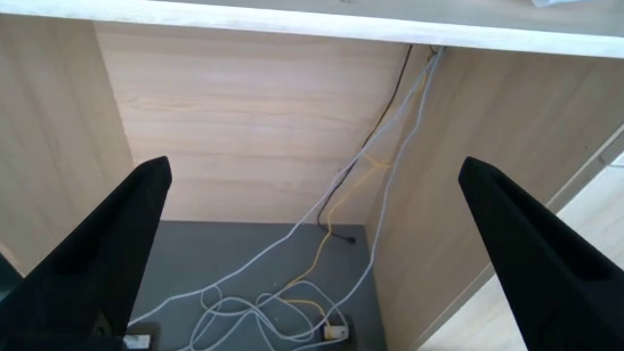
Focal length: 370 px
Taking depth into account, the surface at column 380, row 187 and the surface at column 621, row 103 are 30 in apart.
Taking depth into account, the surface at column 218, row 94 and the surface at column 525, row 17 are 28 in apart.
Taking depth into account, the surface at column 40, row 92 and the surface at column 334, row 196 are 32 in apart.
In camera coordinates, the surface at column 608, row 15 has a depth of 14 in.
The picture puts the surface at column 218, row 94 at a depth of 36 in.
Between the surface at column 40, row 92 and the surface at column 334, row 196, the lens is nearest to the surface at column 40, row 92.
